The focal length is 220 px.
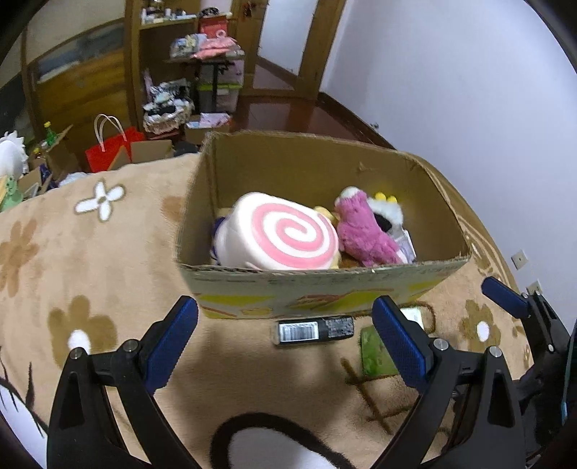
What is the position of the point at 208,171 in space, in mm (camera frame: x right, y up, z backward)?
(-69, 58, -187)

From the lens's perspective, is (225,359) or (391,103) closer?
(225,359)

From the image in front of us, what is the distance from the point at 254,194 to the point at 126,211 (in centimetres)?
22.4

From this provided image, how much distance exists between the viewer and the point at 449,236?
0.185m

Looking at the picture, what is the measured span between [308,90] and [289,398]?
7.226ft

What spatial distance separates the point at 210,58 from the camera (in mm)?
702

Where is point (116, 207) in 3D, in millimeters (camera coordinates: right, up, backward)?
(-238, 40, -245)

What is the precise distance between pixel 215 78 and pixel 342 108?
1169 mm

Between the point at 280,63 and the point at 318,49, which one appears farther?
the point at 280,63

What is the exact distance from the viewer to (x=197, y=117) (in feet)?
3.321

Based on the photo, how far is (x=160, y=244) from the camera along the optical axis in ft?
0.748

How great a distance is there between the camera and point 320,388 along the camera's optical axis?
169 millimetres

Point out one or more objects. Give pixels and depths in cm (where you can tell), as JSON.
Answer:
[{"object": "barcode label", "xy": [313, 330], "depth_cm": 16.1}, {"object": "beige flower-patterned blanket", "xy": [90, 253]}]

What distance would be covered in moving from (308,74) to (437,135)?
1.256 metres

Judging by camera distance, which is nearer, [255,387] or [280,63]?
[255,387]

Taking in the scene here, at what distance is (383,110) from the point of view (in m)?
1.297

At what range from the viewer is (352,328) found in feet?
0.543

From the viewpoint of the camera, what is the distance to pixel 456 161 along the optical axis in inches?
36.62
